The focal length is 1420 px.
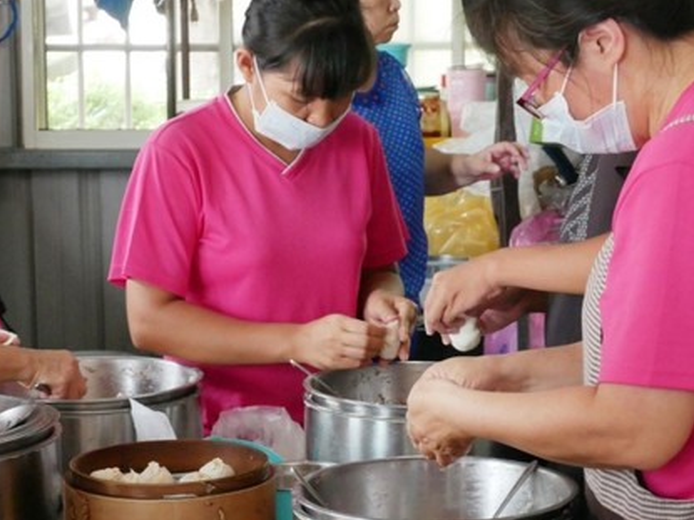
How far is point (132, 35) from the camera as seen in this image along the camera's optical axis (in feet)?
21.0

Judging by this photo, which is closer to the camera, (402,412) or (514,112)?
(402,412)

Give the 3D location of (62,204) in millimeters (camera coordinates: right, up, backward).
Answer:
(-1259, 245, -6268)

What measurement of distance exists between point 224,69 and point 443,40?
38.6 inches

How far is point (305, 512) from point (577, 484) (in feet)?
1.22

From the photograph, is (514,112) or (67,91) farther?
(67,91)

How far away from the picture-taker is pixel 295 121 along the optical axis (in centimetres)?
260

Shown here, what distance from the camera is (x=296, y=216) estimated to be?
2.68 meters

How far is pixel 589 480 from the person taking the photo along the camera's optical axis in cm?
175

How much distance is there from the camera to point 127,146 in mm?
6295

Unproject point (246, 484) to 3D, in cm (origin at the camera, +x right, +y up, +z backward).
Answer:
(-14, -31, -197)

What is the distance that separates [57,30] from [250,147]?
3.97 metres

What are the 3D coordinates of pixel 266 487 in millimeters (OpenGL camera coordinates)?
(-113, -320, -1995)

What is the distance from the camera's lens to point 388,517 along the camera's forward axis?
1.98 m

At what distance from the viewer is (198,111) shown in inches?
107

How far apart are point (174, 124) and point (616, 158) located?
846mm

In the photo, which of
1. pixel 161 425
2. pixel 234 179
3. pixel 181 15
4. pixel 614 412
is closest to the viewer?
pixel 614 412

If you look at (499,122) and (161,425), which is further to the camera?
(499,122)

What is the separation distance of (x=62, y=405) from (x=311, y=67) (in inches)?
29.2

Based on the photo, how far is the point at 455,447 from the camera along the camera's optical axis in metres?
1.73

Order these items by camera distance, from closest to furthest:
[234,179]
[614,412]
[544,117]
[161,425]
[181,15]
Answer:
[614,412]
[544,117]
[161,425]
[234,179]
[181,15]

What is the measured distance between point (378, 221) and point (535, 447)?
1373 mm

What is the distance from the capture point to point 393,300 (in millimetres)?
2703
